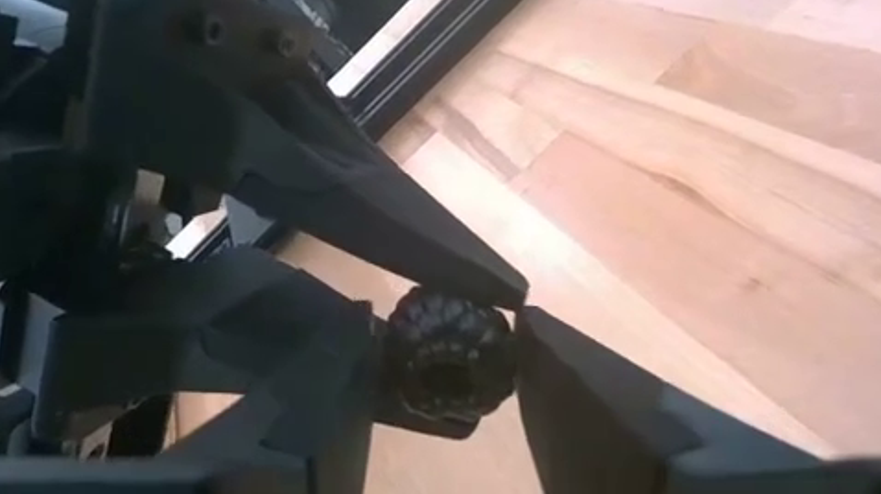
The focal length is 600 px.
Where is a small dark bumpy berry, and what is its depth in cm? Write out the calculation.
Location: (448, 349)
Opposite edges: (449, 297), (449, 417)
Apparent span = 417 - 297 = 120 px
Physical span: about 2.1 cm
Distance from the camera = focal length * physical span / apparent span = 600 * 2.1 / 120 = 10.5 cm
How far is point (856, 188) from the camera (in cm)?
20.8
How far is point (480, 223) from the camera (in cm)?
32.1
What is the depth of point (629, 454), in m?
0.065
